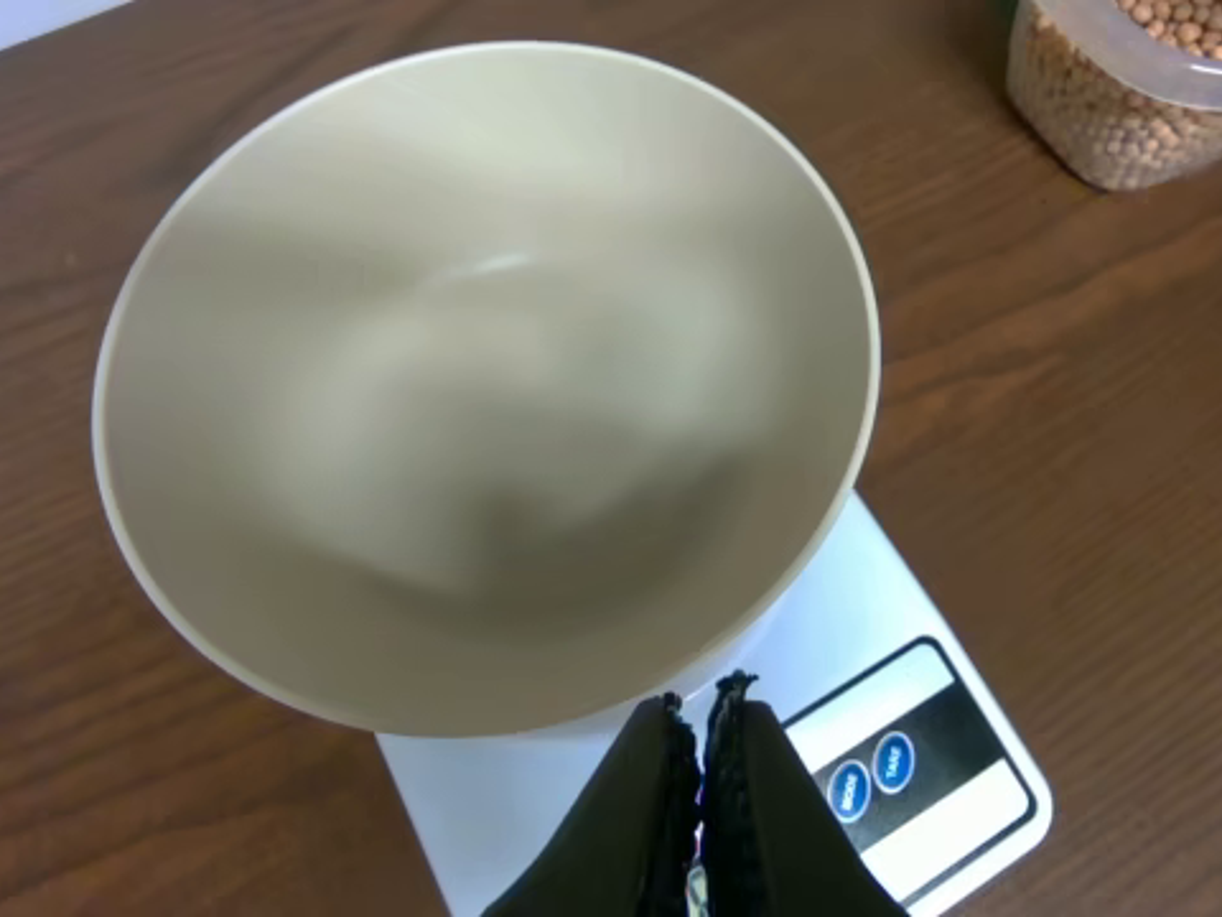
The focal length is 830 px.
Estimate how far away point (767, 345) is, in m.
0.222
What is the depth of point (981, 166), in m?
0.324
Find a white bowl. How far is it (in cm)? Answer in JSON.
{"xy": [492, 355], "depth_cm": 24.4}
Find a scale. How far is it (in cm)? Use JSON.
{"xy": [899, 734], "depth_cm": 22.4}
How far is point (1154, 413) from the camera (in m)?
0.282
